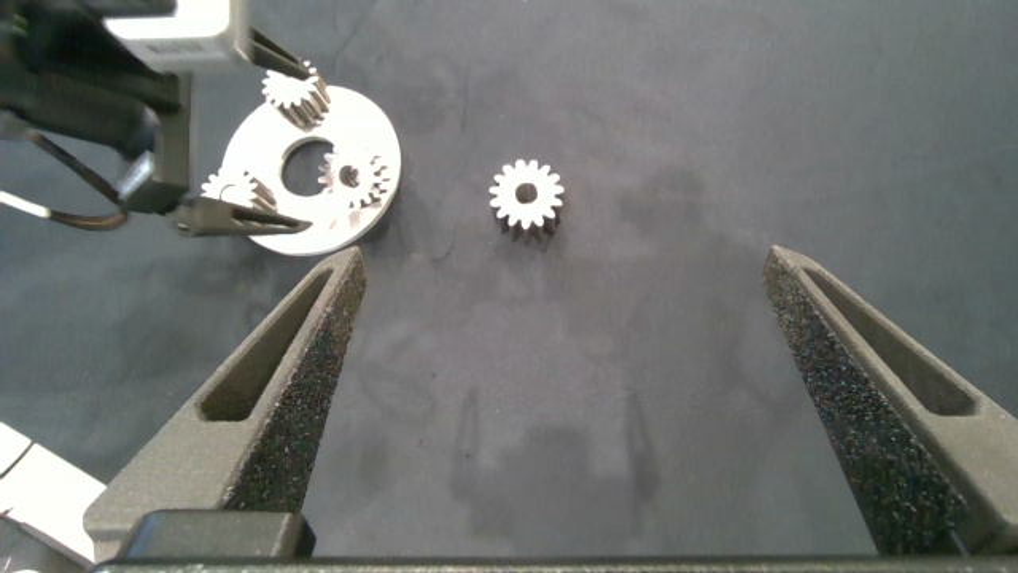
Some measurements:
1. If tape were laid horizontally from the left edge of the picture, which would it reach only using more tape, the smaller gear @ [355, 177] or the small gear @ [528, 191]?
the small gear
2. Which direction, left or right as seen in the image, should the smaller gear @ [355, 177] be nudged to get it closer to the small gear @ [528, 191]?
right
